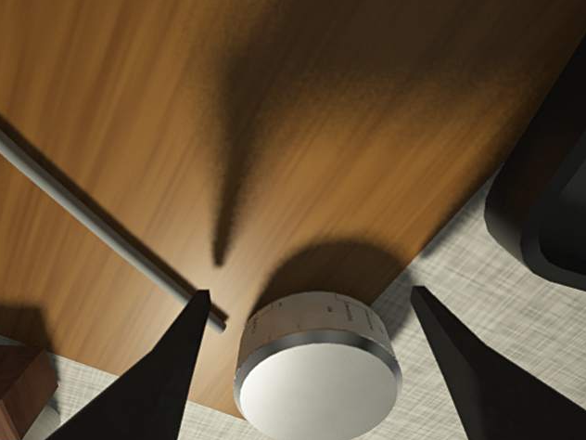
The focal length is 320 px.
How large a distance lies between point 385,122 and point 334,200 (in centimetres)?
3.9

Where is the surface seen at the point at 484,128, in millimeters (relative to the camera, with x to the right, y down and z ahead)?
(81, -39, 135)

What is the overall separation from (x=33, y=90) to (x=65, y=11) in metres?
0.033

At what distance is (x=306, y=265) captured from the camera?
0.537 feet

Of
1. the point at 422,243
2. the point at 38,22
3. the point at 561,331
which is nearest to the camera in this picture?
the point at 38,22

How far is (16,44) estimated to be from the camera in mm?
117

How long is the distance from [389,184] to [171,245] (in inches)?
4.23

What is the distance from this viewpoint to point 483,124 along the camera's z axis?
13.5 cm

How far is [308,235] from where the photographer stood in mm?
156

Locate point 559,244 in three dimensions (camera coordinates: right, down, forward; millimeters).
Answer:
(132, 12, 159)

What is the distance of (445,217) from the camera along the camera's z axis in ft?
0.504

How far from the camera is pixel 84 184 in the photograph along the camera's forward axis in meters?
0.141

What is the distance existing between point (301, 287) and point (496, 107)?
120mm

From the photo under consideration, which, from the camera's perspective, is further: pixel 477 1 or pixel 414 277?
pixel 414 277

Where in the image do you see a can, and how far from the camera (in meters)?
(316, 369), 0.147 meters

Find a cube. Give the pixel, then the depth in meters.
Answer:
(20, 389), 0.166 meters

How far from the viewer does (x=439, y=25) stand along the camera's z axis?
118 mm

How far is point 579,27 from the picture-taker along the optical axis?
12.0 cm

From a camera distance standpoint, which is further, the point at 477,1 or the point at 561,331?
the point at 561,331
